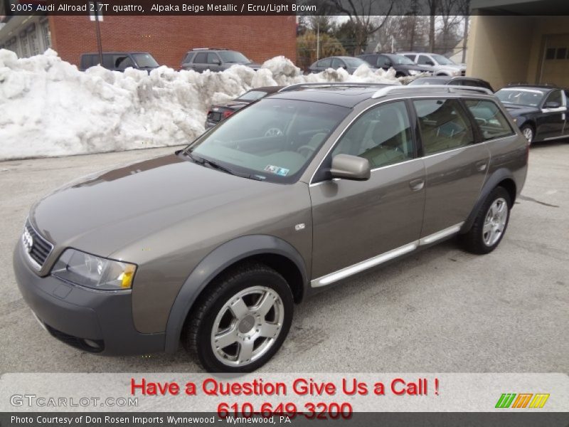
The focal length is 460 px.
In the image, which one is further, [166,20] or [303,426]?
[166,20]

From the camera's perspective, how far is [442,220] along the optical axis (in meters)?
4.02

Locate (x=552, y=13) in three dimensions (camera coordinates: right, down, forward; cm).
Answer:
(1023, -760, 1753)

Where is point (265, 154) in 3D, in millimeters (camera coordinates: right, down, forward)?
(-139, -439, 3402)

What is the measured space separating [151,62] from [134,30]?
8236 millimetres

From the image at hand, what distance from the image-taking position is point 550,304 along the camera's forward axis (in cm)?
374

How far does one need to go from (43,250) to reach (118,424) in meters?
1.04

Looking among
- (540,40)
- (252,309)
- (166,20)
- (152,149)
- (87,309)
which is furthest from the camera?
(166,20)

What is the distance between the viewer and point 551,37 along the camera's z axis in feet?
60.6

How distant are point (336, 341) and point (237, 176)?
1333mm

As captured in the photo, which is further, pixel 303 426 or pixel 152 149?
pixel 152 149

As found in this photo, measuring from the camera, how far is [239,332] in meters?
2.75

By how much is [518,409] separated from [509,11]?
1807 centimetres

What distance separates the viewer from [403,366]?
294 centimetres

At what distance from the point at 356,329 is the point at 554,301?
5.76 feet

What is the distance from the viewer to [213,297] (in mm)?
2539

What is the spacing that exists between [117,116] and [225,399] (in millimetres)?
9636

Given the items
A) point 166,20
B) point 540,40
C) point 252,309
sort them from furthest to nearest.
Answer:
1. point 166,20
2. point 540,40
3. point 252,309

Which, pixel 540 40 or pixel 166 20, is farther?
pixel 166 20

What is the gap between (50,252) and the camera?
2.49 metres

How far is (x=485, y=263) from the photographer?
4.50m

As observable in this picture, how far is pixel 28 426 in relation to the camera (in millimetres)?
2441

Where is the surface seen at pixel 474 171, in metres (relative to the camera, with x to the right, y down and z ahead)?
(1.73, -0.38, 4.18)
